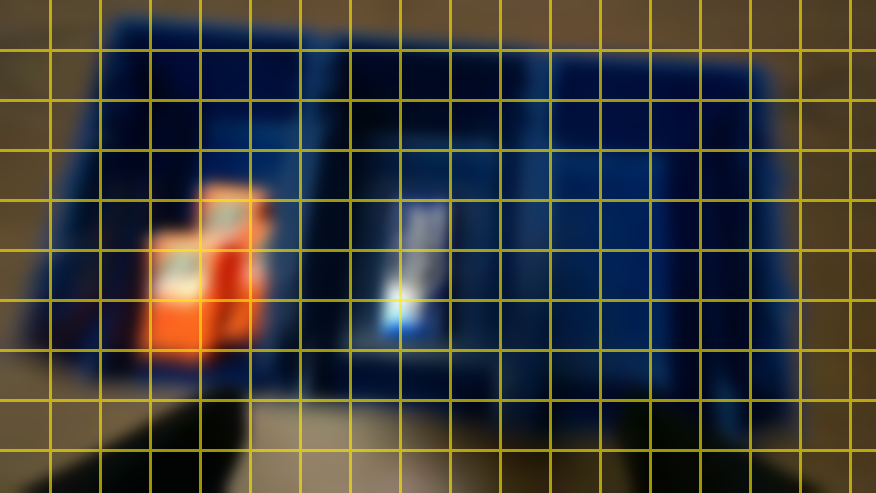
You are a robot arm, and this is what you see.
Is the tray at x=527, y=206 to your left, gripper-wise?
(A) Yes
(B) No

B

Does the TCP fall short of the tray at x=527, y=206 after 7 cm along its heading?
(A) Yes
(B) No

A

